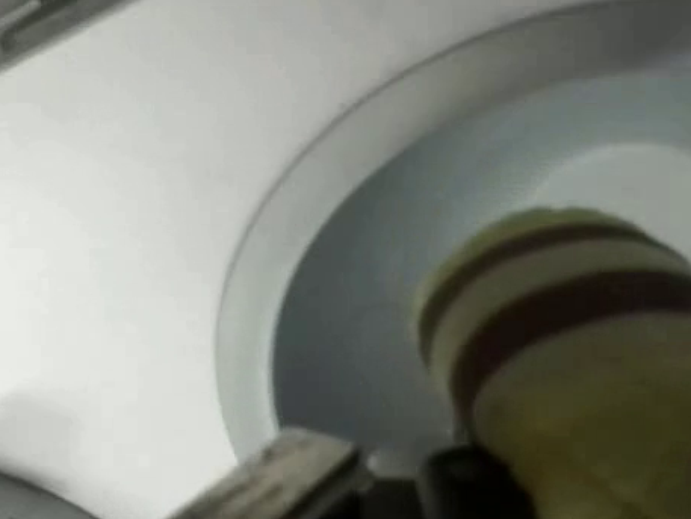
1. how much deeper in the frame is the surface at (398,49) than the surface at (493,386)
The surface at (398,49) is 4.9 centimeters farther back.
2. What distance is there between the surface at (198,459) and the surface at (383,136)?
The distance is about 9.2 centimeters.
3. how far away is the surface at (71,167) from the camera in this shot
Somewhere near 21.0 centimeters.
